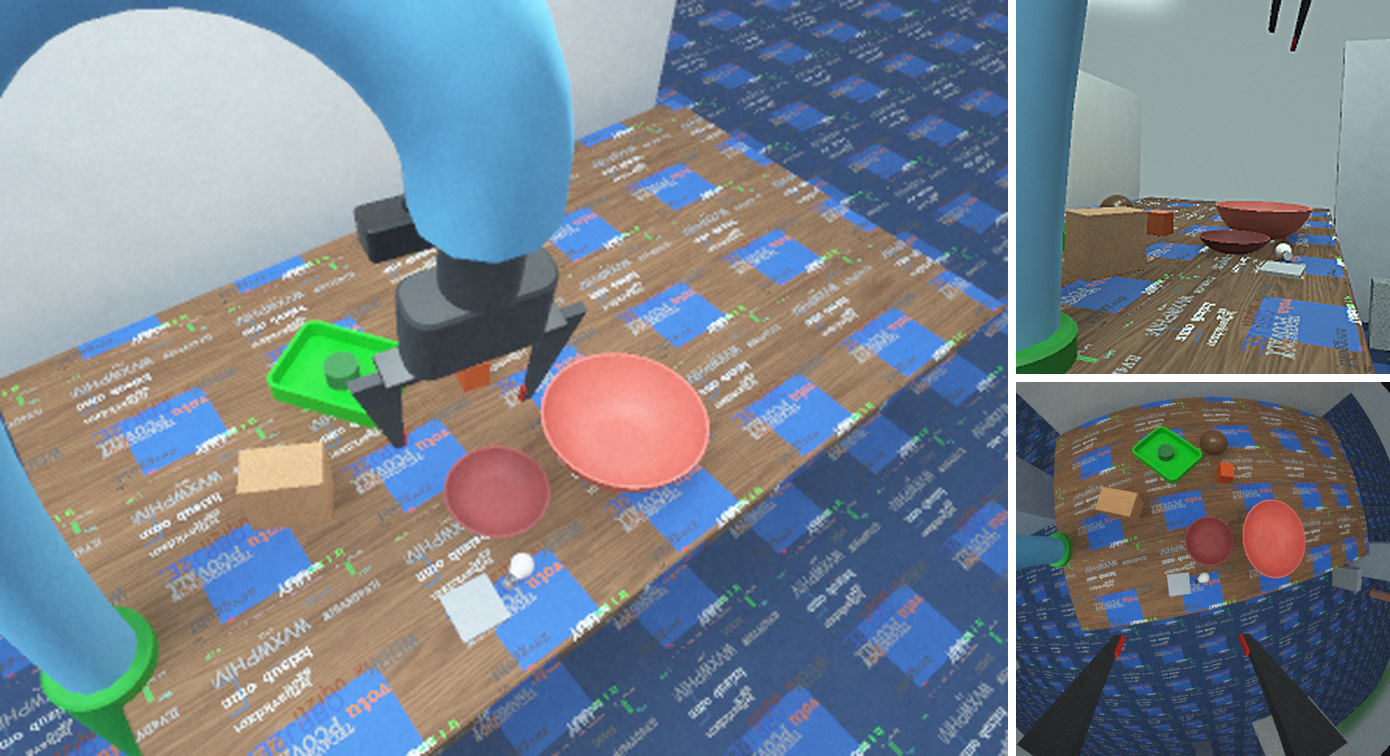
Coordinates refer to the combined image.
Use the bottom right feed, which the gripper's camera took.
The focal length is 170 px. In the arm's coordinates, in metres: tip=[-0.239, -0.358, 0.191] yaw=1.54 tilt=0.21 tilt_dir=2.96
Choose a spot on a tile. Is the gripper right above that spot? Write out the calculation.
Tile: at (1179, 584)
Going straight down, the gripper lands at: (1177, 578)
Offset right in the picture ≈ 0.003 m
Offset up in the picture ≈ -0.012 m
Picture right, in the arm's axes = (cos(yaw), sin(yaw)) = (cos(1.54), sin(1.54)) = (0.031, 1.000)
Picture up, in the arm's axes = (-sin(yaw), cos(yaw)) = (-1.000, 0.031)
Move = offset right × picture right + offset up × picture up = 0.003 × (0.031, 1.000) + (-0.012) × (-1.000, 0.031) = (0.012, 0.003) m
Target = tip + move = (-0.239, -0.358) + (0.012, 0.003) = (-0.227, -0.355) m
Length of the move = √(0.012² + 0.003²) = 0.012 m
Lined up (within 0.02 m)? 0.012 < 0.02, so yes
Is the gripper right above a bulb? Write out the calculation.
Bulb: at (1202, 578)
Going straight down, the gripper lands at: (1177, 578)
Offset right in the picture ≈ 0.054 m
Offset up in the picture ≈ 0.002 m
Picture right, in the arm's axes = (cos(yaw), sin(yaw)) = (cos(1.54), sin(1.54)) = (0.031, 1.000)
Picture up, in the arm's axes = (-sin(yaw), cos(yaw)) = (-1.000, 0.031)
Move = offset right × picture right + offset up × picture up = 0.054 × (0.031, 1.000) + 0.002 × (-1.000, 0.031) = (0.000, 0.054) m
Target = tip + move = (-0.239, -0.358) + (0.000, 0.054) = (-0.239, -0.304) m
Length of the move = √(0.000² + 0.054²) = 0.054 m
Lined up (within 0.02 m)? 0.054 ≥ 0.02, so no
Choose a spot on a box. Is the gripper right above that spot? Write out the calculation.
Box: at (1119, 504)
Going straight down, the gripper lands at: (1177, 578)
Offset right in the picture ≈ -0.110 m
Offset up in the picture ≈ 0.155 m
Picture right, in the arm's axes = (cos(yaw), sin(yaw)) = (cos(1.54), sin(1.54)) = (0.031, 1.000)
Picture up, in the arm's axes = (-sin(yaw), cos(yaw)) = (-1.000, 0.031)
Move = offset right × picture right + offset up × picture up = -0.110 × (0.031, 1.000) + 0.155 × (-1.000, 0.031) = (-0.158, -0.105) m
Target = tip + move = (-0.239, -0.358) + (-0.158, -0.105) = (-0.397, -0.463) m
Length of the move = √((-0.158)² + (-0.105)²) = 0.190 m
Lined up (within 0.02 m)? 0.190 ≥ 0.02, so no
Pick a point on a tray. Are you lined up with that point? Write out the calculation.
Tray: at (1170, 466)
Going straight down, the gripper lands at: (1177, 578)
Offset right in the picture ≈ -0.014 m
Offset up in the picture ≈ 0.269 m
Picture right, in the arm's axes = (cos(yaw), sin(yaw)) = (cos(1.54), sin(1.54)) = (0.031, 1.000)
Picture up, in the arm's axes = (-sin(yaw), cos(yaw)) = (-1.000, 0.031)
Move = offset right × picture right + offset up × picture up = -0.014 × (0.031, 1.000) + 0.269 × (-1.000, 0.031) = (-0.269, -0.006) m
Target = tip + move = (-0.239, -0.358) + (-0.269, -0.006) = (-0.508, -0.364) m
Length of the move = √((-0.269)² + (-0.006)²) = 0.269 m
Lined up (within 0.02 m)? 0.269 ≥ 0.02, so no
